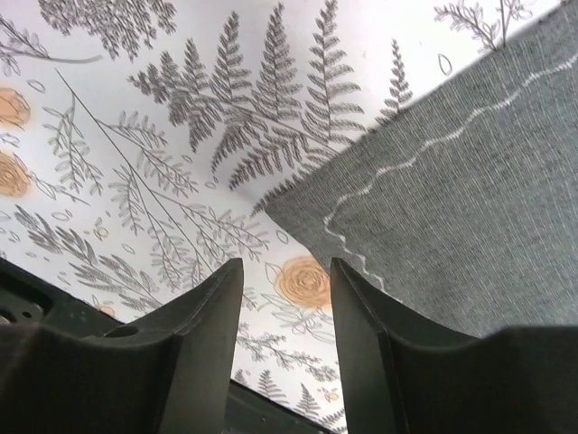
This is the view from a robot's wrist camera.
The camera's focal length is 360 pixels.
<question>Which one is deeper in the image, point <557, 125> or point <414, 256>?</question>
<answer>point <414, 256></answer>
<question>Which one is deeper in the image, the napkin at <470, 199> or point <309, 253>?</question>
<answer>point <309, 253></answer>
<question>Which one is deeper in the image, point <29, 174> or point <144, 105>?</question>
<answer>point <29, 174></answer>
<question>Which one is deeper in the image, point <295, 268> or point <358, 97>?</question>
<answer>point <295, 268></answer>
